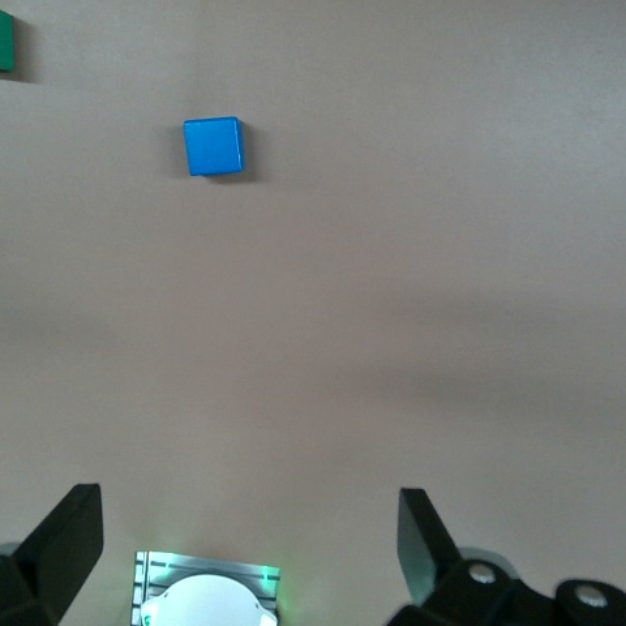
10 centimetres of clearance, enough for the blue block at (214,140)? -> yes
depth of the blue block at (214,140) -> about 46.8 centimetres
